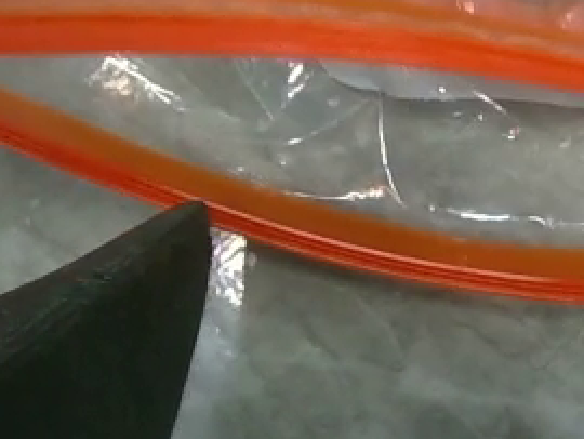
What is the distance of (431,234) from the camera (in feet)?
0.550

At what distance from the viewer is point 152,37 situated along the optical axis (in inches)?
5.90

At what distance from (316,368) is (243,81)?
6.0 cm

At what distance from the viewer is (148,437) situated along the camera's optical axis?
131 mm

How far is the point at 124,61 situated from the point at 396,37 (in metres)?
0.068

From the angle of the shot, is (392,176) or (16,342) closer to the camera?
(16,342)

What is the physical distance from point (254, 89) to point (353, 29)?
1.58 inches

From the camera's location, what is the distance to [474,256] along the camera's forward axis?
16.4 centimetres

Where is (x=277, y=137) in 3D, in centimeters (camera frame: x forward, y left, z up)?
(17.6, 0.3, 1.7)

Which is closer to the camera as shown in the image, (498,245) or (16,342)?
(16,342)

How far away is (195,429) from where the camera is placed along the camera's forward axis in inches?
6.98

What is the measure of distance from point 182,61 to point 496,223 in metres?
0.073

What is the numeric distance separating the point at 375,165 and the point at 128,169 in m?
0.050

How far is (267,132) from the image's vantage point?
0.176 m

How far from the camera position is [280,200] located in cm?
17.4

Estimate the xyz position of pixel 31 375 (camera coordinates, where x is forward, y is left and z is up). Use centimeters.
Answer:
(9.5, 2.6, -1.6)

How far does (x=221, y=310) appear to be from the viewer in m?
0.177

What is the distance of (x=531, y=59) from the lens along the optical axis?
137 mm

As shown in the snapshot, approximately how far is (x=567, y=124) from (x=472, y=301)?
4.0cm

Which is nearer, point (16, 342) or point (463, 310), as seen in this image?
point (16, 342)

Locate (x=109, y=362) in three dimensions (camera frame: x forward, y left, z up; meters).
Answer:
(0.115, 0.022, -0.018)
